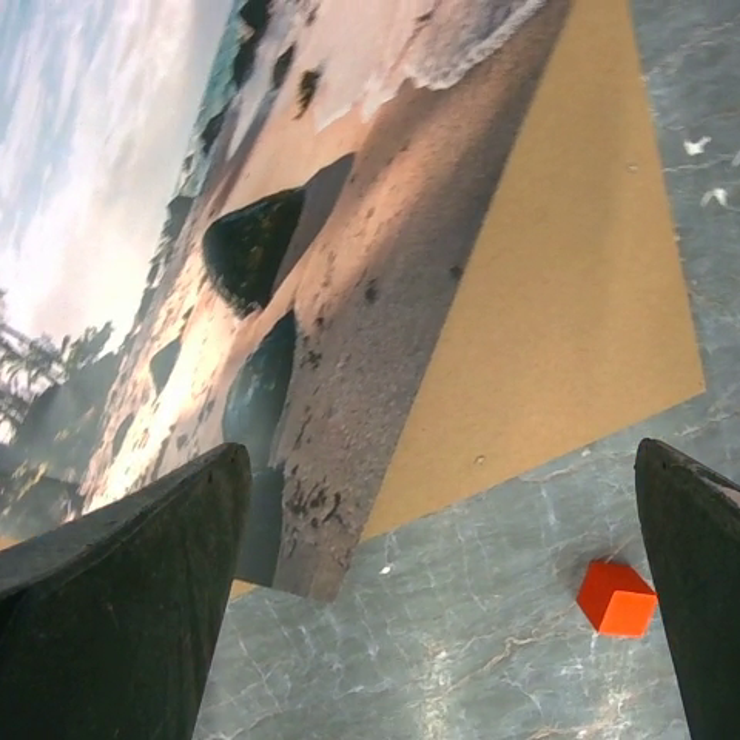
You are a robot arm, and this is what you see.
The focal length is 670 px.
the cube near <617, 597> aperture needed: 34 millimetres.
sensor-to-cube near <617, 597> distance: 310 millimetres.
